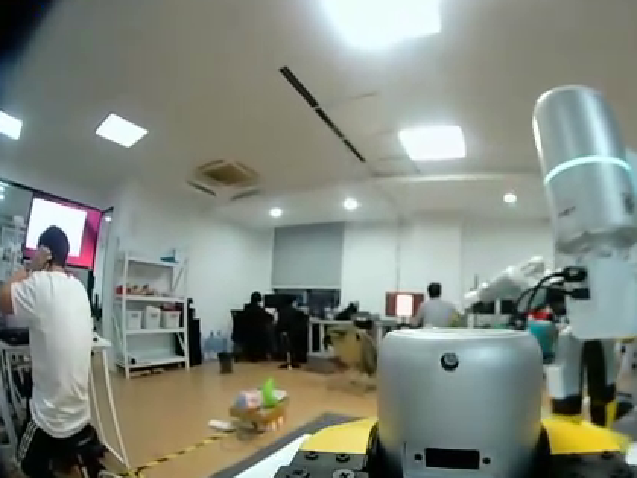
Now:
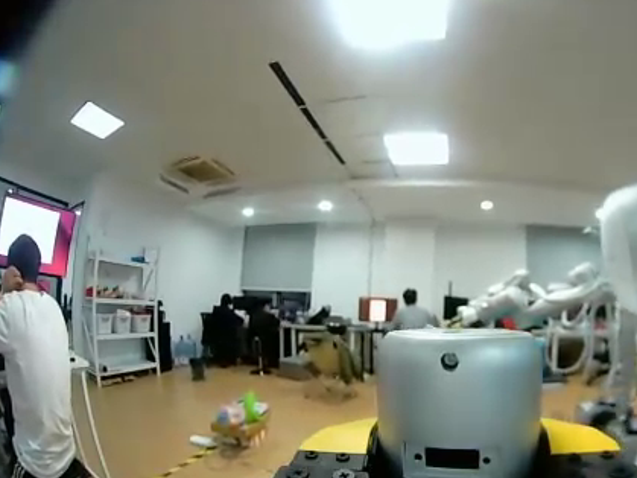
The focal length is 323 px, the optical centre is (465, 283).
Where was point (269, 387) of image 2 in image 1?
[295, 379]
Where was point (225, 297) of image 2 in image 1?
[255, 295]
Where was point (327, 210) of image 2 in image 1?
[353, 208]
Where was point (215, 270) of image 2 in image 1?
[245, 269]
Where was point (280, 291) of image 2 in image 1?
[310, 289]
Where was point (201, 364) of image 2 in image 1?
[229, 358]
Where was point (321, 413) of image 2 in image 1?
[343, 403]
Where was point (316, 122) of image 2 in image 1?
[332, 122]
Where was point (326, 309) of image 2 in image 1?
[353, 305]
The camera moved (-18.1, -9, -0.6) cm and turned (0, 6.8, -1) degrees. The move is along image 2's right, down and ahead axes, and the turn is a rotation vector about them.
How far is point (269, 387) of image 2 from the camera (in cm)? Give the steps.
In image 1: (295, 379)
Lens distortion: too large to triangulate
Estimated depth: about 333.0 cm
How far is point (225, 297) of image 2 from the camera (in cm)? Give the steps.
In image 1: (255, 295)
Lens distortion: too large to triangulate
Estimated depth: about 420.7 cm
